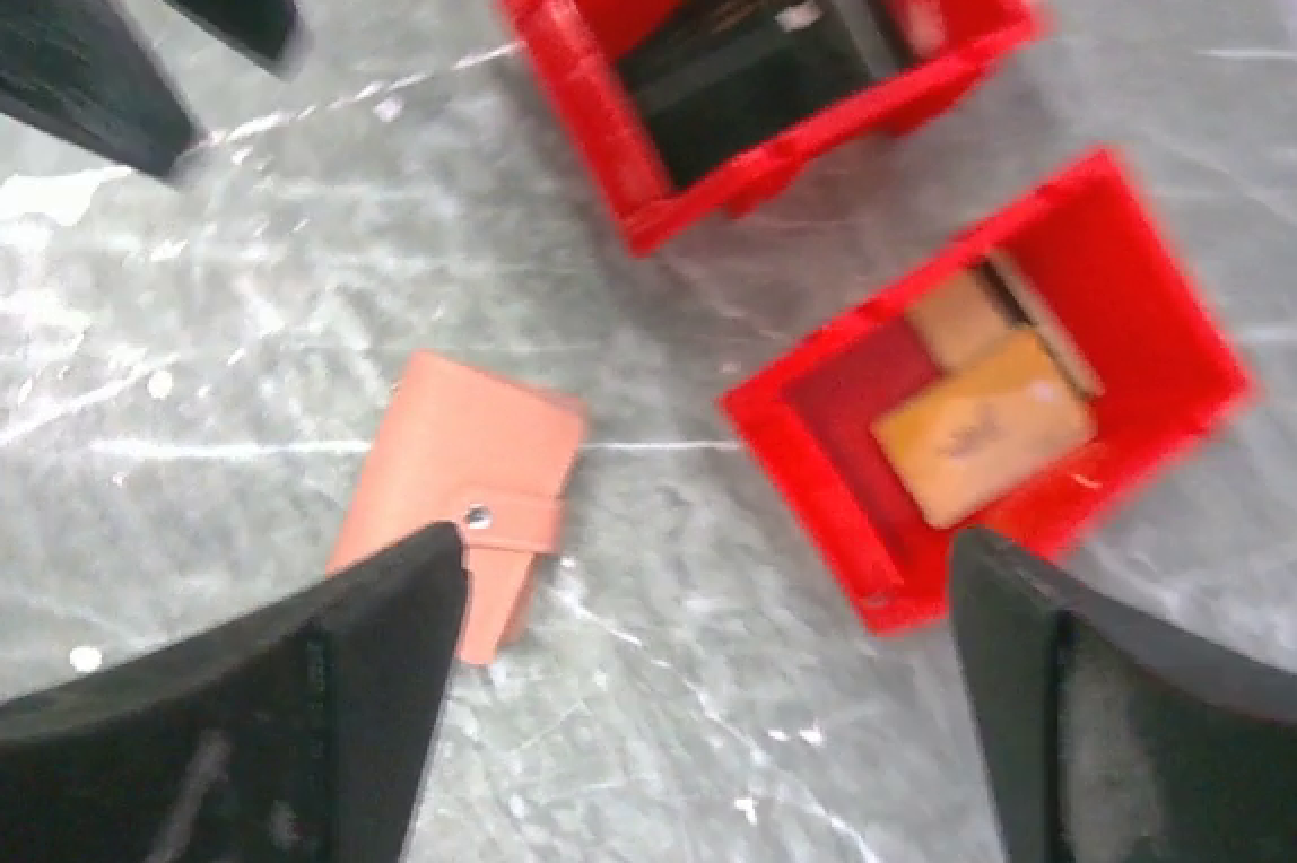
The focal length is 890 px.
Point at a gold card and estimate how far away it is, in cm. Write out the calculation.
Pixel: (990, 425)
Endpoints: (901, 481), (1065, 377)
Size in the image = √((1065 - 901)² + (481 - 377)²) = 194 px
True size ≈ 9.0 cm
Distance = focal length · true size / size in the image = 890 · 9.0 / 194 = 41.3 cm
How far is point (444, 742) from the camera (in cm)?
35.8
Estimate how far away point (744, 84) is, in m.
0.39
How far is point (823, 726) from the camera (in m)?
0.39
